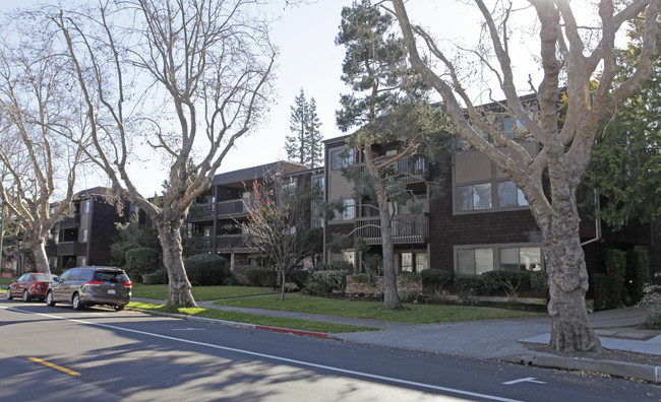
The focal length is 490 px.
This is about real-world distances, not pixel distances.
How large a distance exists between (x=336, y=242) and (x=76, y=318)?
10044 mm

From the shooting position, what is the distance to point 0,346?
9.93m

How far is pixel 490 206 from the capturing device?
861 inches

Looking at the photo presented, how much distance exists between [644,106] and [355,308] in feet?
40.4

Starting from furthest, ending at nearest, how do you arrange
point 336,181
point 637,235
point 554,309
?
point 336,181, point 637,235, point 554,309

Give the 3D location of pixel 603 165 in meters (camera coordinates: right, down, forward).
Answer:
(9.82, -1.26, 17.67)

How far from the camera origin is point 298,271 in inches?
1104

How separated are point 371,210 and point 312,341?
48.5 ft

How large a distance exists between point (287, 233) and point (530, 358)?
13346mm

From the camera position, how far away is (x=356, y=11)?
18.3 metres

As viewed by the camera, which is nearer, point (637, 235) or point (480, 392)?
point (480, 392)

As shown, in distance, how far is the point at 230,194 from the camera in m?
40.5

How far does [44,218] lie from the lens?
110 feet

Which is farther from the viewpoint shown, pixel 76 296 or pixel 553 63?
pixel 76 296

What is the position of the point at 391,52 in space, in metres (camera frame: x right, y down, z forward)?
(2.22, -5.47, 18.03)

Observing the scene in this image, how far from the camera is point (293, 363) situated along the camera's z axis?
29.0 ft

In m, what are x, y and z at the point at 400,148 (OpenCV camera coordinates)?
(3.69, -2.77, 26.00)

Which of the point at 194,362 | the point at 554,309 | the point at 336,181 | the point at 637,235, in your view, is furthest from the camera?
the point at 336,181

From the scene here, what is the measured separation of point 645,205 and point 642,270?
6652 millimetres

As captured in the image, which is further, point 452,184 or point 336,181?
point 336,181

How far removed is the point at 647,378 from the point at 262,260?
2715 centimetres

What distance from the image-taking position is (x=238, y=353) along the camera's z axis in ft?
32.1

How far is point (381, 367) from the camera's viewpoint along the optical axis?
8.74m
